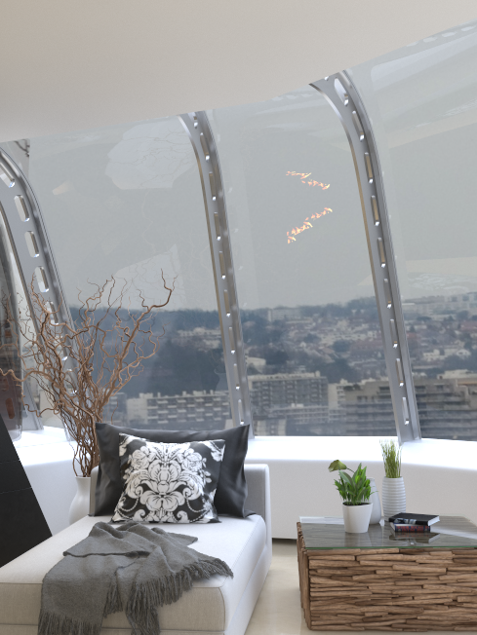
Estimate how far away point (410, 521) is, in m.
4.694
